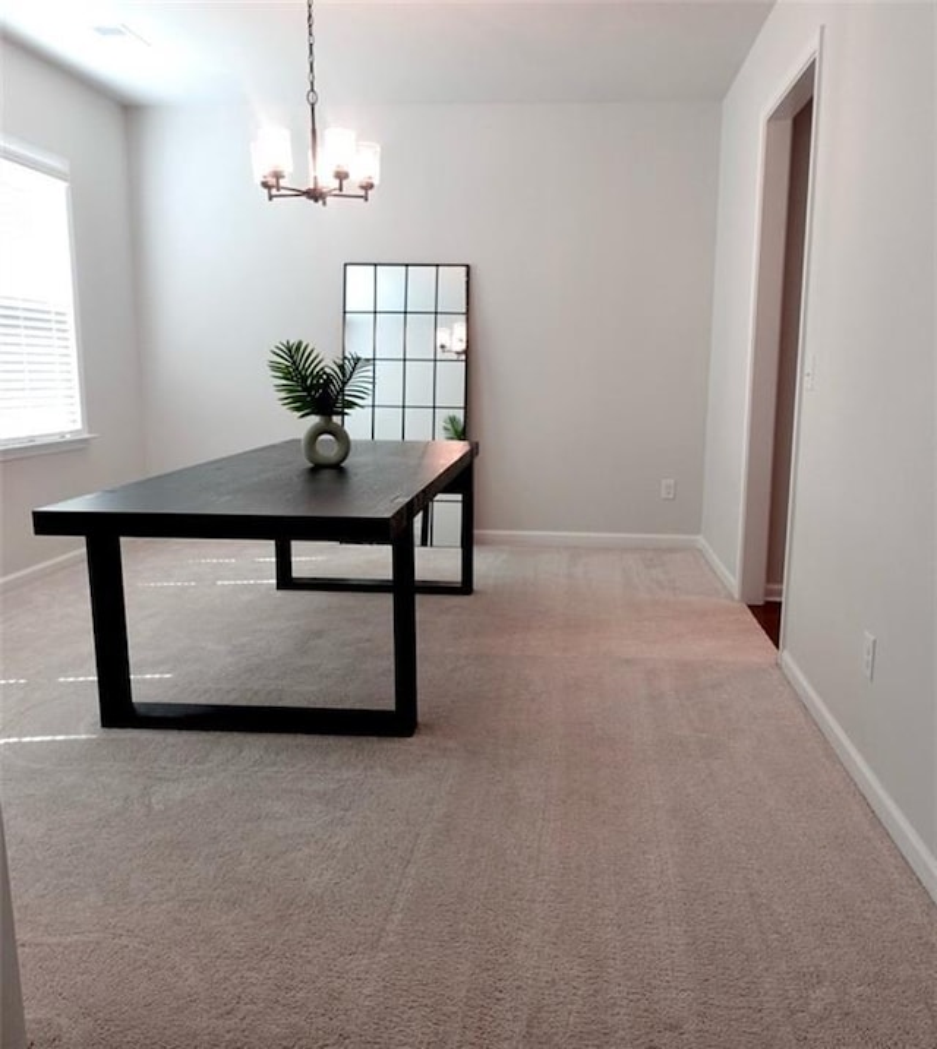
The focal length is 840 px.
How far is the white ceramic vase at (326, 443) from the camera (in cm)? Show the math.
Endpoints: (326, 417), (326, 468)
True size: about 19.4 cm
Size in pixels = 468 - 417 = 51 px
Depth = focal length * true size / size in pixels = 840 * 19.4 / 51 = 319.5 cm
